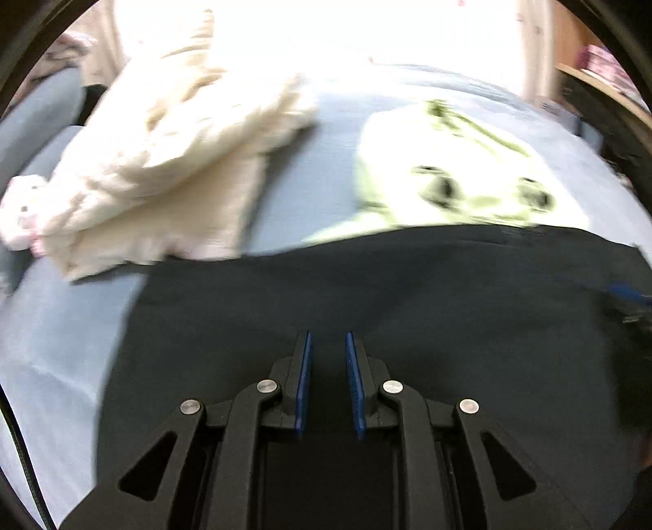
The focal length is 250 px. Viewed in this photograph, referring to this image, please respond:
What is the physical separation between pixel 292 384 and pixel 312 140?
25.5 cm

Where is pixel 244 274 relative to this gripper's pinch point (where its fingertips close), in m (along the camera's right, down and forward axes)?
(-0.046, -0.036, 0.008)

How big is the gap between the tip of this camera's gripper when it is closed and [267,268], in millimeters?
51

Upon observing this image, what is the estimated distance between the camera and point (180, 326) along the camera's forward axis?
12.1 centimetres

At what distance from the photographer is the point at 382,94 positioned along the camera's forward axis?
1.179 ft

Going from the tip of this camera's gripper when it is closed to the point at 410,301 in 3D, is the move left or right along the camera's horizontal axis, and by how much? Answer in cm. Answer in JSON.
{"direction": "right", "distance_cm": 4.3}

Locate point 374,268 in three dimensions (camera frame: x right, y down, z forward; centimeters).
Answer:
(2.6, -0.4, 12.8)

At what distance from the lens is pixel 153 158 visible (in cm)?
9.0

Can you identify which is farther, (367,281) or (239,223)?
(239,223)

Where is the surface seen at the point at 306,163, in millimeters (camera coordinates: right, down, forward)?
(-17, -108, 222)

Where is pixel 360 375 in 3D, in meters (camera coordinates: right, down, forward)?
(0.012, 0.034, 0.081)

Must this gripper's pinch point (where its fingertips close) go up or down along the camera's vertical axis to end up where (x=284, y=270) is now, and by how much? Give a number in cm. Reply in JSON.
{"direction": "up", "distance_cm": 3.8}

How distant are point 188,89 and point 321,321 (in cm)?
19.2

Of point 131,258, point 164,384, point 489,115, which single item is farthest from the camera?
point 489,115

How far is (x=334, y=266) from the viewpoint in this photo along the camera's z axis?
0.436 ft

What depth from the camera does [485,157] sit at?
18.7cm

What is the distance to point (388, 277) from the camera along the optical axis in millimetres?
126

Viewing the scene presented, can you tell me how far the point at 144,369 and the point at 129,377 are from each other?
0.015 metres

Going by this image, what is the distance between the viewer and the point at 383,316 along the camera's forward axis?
118 millimetres

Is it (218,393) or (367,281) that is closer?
(218,393)

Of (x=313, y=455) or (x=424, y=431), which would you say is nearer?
(x=424, y=431)

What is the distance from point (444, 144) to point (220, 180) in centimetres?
20.8

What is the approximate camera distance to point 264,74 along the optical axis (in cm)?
15.8

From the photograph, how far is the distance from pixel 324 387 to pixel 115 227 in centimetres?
16.8

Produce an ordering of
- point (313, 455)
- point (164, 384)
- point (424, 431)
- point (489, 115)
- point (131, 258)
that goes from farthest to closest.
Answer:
1. point (489, 115)
2. point (131, 258)
3. point (164, 384)
4. point (313, 455)
5. point (424, 431)

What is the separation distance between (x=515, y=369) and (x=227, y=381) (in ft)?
0.465

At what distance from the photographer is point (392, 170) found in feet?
0.515
